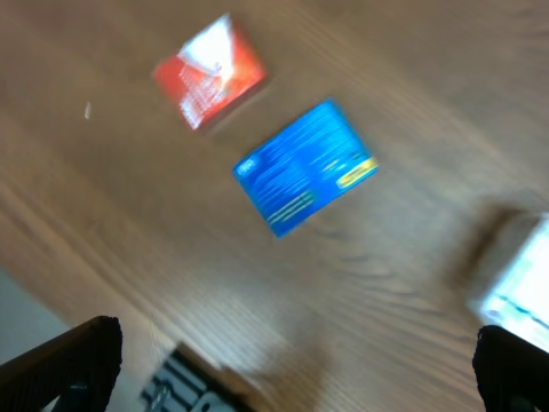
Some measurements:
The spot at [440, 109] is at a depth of 36 cm.
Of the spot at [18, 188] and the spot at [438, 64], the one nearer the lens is the spot at [438, 64].
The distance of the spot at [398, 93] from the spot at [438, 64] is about 5 cm.
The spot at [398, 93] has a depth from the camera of 36 cm.
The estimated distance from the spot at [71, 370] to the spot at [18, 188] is 42 cm.
